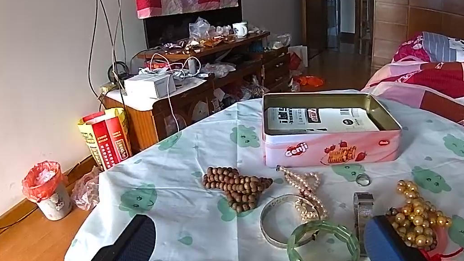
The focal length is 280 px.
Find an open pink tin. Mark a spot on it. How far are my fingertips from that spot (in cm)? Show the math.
Where the fingertips would meet: at (257, 213), depth ≈ 13.1 cm
Open pink tin: at (330, 145), depth ≈ 35.3 cm
Ahead = object depth − fingertip depth = 35.3 − 13.1 = 22.2 cm
Right of the fingertips ≈ 9.4 cm
Down from the fingertips ≈ -2.8 cm
Distance = √(ahead² + right² + down²) = √(22.2² + 9.4² + (-2.8)²) = 24.3 cm
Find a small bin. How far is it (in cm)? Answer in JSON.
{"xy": [46, 191], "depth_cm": 95.7}
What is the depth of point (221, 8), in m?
1.796
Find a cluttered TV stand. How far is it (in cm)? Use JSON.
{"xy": [193, 82], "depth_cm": 133.6}
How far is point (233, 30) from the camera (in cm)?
166.7
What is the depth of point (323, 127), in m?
0.457
